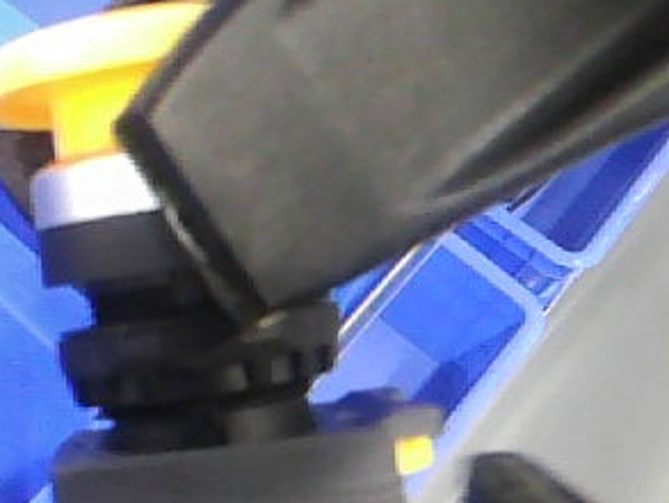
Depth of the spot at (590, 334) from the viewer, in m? approximately 1.461 metres
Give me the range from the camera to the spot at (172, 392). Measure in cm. approximately 11.2 centimetres
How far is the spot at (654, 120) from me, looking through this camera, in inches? approximately 3.8 inches
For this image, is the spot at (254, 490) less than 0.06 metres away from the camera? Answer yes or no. no
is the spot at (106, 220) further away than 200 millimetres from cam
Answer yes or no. no
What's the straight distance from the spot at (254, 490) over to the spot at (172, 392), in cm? approximately 1.3 centimetres
